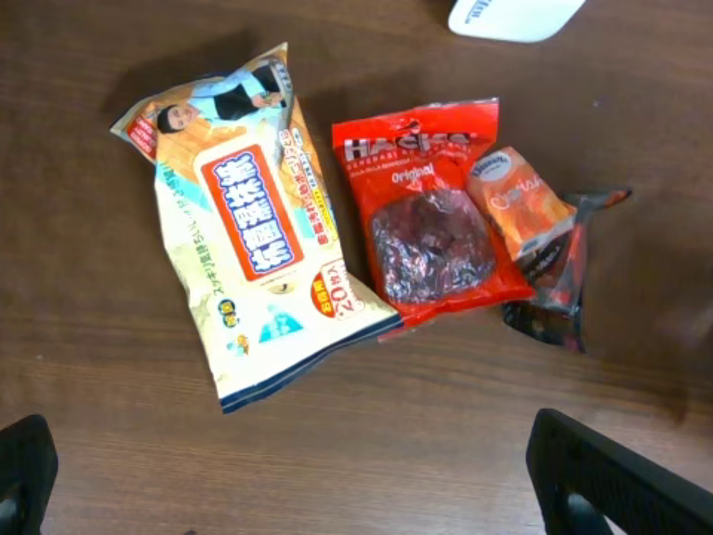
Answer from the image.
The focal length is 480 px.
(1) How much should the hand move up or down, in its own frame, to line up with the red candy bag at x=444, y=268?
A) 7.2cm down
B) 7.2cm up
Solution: A
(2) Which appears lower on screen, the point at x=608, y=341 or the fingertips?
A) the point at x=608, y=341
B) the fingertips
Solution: B
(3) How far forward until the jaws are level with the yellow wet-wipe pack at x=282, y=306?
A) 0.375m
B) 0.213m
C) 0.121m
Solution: B
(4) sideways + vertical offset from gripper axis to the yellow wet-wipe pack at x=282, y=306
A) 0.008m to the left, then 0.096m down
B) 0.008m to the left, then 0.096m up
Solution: A
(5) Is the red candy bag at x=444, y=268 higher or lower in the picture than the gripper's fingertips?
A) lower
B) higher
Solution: B
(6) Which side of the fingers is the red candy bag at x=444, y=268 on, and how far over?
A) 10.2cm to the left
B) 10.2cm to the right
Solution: B
